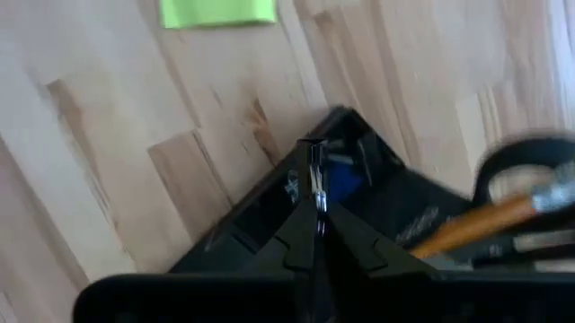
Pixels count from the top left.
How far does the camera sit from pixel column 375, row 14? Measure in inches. Around 8in.
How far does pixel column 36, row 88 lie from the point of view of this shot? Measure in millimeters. Around 195mm.
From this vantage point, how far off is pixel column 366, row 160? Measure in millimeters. Around 185mm.
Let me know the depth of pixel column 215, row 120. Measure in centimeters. Around 21cm.
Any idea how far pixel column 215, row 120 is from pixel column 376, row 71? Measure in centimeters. Around 12cm.
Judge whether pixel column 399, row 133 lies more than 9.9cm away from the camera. Yep.
